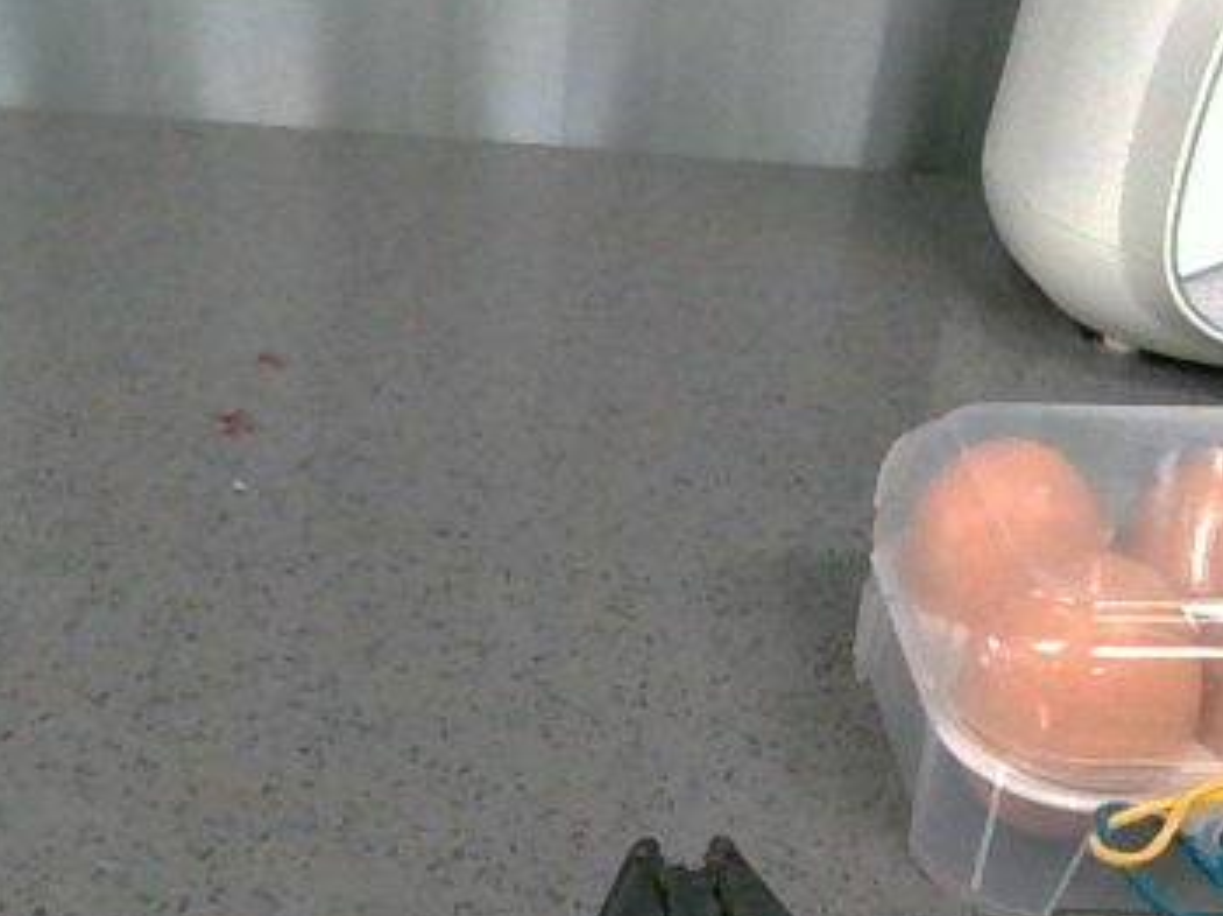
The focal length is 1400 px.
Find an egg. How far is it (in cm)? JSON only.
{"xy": [1008, 515], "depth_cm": 26.7}
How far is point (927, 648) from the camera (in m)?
0.266
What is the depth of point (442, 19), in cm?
68.9
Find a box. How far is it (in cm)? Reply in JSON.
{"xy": [1140, 610], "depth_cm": 23.8}
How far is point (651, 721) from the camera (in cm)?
30.5
